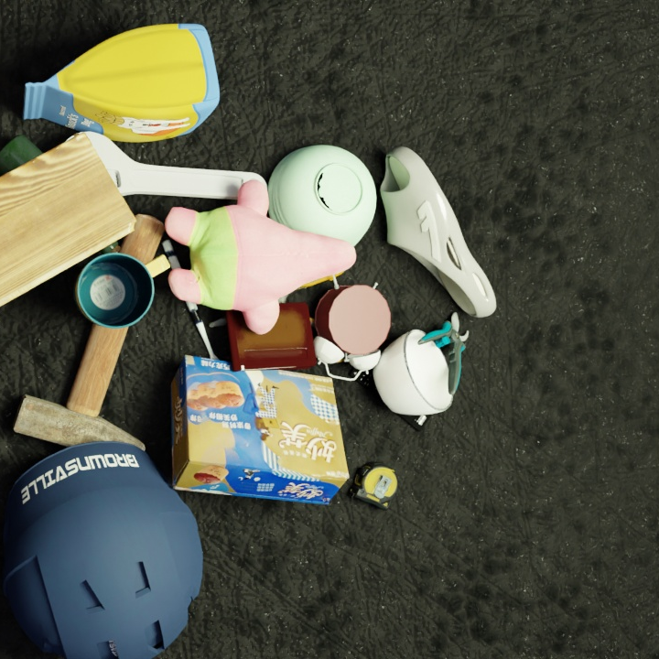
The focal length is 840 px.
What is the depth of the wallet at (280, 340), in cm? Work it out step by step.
Endpoints: (228, 336), (313, 336)
Real size: about 10.8 cm
Apparent size = 313 - 228 = 85 px
Depth = focal length * real size / apparent size = 840 * 10.8 / 85 = 106.7 cm
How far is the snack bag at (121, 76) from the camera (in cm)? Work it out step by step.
Endpoints: (22, 110), (217, 74)
Real size: about 22.6 cm
Apparent size = sqrt((217 - 22)^2 + (110 - 74)^2) = 198 px
Depth = focal length * real size / apparent size = 840 * 22.6 / 198 = 95.9 cm
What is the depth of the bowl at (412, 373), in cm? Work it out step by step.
Endpoints: (413, 329), (412, 416)
Real size: about 11.7 cm
Apparent size = sqrt((413 - 412)^2 + (416 - 329)^2) = 87 px
Depth = focal length * real size / apparent size = 840 * 11.7 / 87 = 113.0 cm
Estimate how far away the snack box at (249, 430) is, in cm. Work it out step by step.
Endpoints: (172, 430), (341, 430)
Real size: about 21.1 cm
Apparent size = 341 - 172 = 169 px
Depth = focal length * real size / apparent size = 840 * 21.1 / 169 = 104.9 cm
